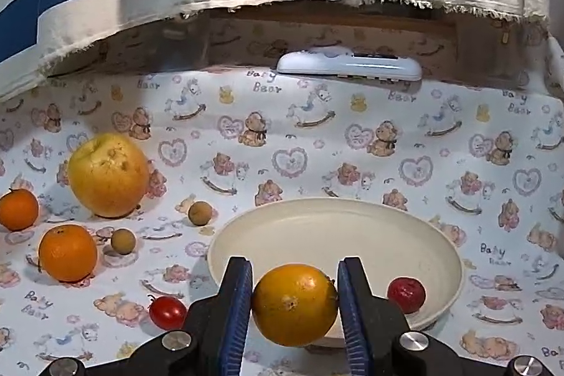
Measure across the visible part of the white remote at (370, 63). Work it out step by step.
Real size ≈ 13.5 cm
Edges: (280, 58), (420, 66)
Apparent size = √((420 - 280)² + (66 - 58)²) = 140 px
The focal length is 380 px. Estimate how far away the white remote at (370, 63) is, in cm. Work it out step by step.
Depth = focal length × real size / apparent size = 380 × 13.5 / 140 = 36.6 cm
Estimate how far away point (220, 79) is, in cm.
37.3
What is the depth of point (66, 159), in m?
0.421
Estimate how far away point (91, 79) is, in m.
0.389
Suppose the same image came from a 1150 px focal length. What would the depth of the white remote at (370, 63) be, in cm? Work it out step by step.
Depth = focal length × real size / apparent size = 1150 × 13.5 / 140 = 110.9 cm
